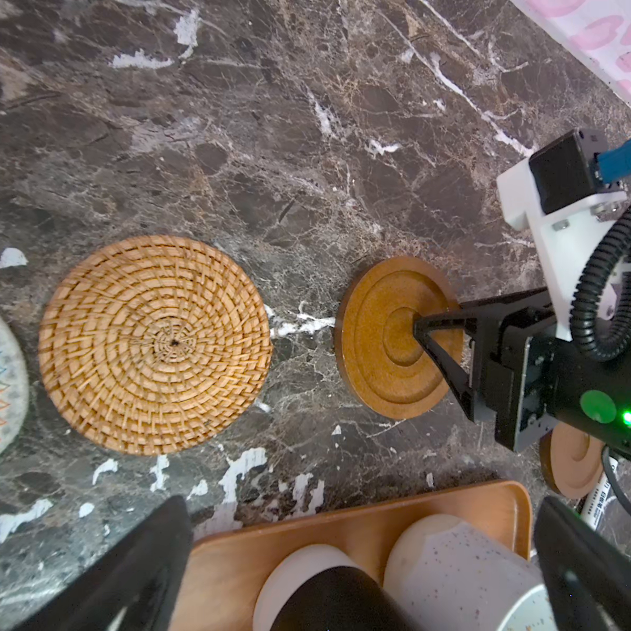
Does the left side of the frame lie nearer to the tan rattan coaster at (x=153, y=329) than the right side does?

yes

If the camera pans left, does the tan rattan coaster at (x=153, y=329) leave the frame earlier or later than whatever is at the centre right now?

later

